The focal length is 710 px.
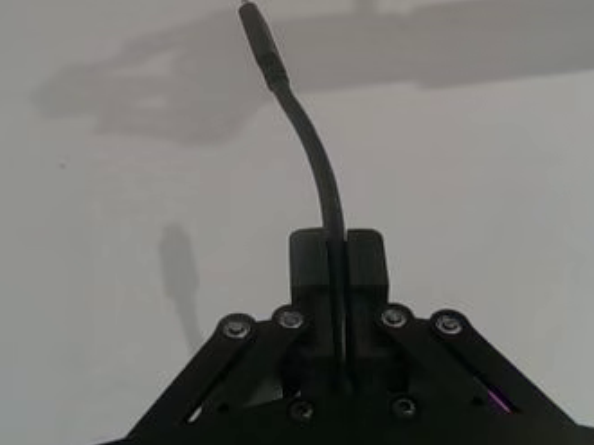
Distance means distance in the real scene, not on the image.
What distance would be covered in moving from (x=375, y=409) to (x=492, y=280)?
19.9 centimetres

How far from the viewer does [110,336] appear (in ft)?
1.02

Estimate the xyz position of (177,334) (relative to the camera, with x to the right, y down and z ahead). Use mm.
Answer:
(-51, 48, 308)

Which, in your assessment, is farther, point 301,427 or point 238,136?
point 238,136

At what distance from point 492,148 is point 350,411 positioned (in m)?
0.26

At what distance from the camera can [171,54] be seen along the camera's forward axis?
0.42 m

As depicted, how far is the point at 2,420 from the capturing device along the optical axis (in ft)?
0.97

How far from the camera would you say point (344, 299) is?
0.16 m

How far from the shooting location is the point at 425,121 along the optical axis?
1.195 ft

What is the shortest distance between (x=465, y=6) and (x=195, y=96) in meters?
0.17

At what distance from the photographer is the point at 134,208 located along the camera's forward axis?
1.158 ft

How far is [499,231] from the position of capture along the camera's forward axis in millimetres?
318

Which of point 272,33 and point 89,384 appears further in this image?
point 272,33

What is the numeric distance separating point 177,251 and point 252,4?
0.18 m

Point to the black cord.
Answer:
(310, 143)

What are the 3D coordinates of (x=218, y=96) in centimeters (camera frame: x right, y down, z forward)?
(-4.3, -7.0, 39.5)

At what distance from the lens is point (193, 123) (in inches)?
15.12

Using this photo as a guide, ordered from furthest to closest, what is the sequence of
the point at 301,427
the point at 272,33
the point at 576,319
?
the point at 272,33 → the point at 576,319 → the point at 301,427
